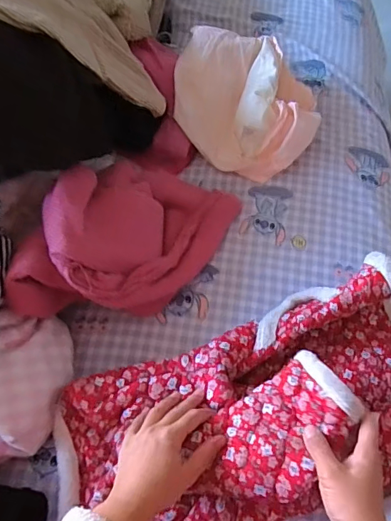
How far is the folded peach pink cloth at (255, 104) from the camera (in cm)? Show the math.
Endpoints: (253, 37), (253, 181)
Physical size ≈ 27.5 cm
Size in the image = 181 − 37 = 144 px
Focal length ≈ 440 px
Distance = focal length × physical size ÷ size in the image = 440 × 27.5 ÷ 144 = 84.0 cm
